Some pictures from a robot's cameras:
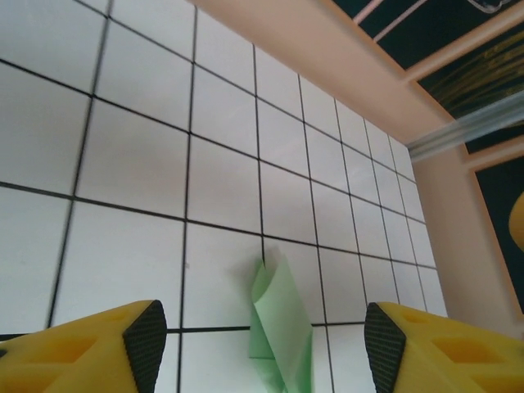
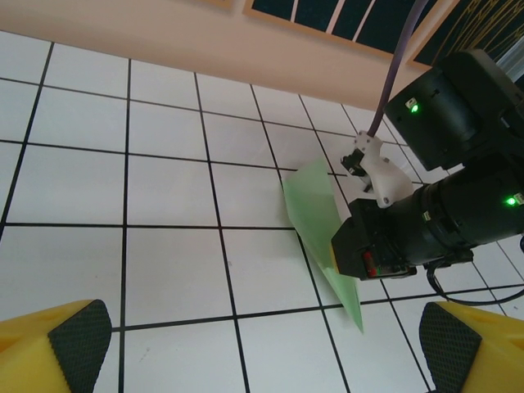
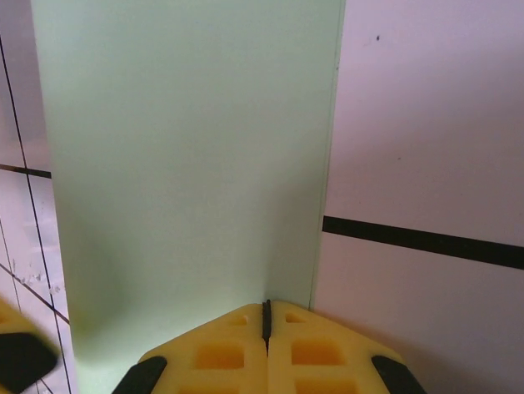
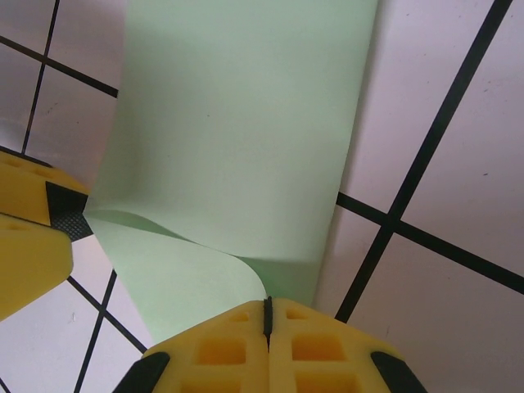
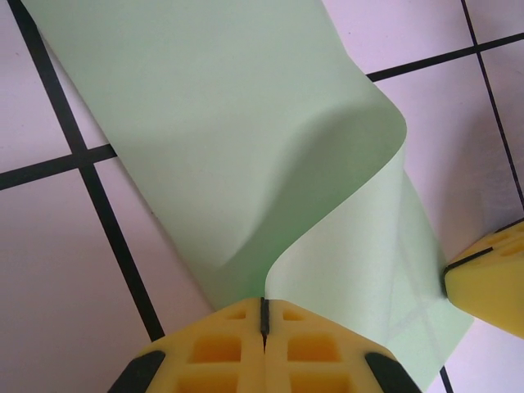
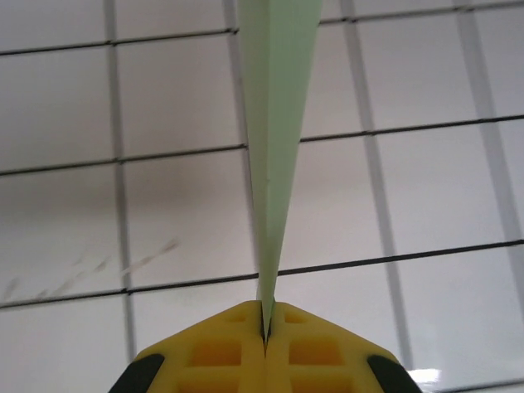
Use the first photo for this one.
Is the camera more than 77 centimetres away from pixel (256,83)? Nope.
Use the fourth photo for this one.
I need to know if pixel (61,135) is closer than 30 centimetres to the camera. Yep.
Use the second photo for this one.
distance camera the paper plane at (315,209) About 43 centimetres.
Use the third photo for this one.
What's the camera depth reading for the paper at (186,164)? About 10 centimetres from the camera.
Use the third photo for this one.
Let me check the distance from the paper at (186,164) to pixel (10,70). The distance is about 17 centimetres.
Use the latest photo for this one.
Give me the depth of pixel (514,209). Roughly 26 centimetres from the viewpoint.
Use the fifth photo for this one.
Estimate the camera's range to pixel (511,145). Close to 18 centimetres.
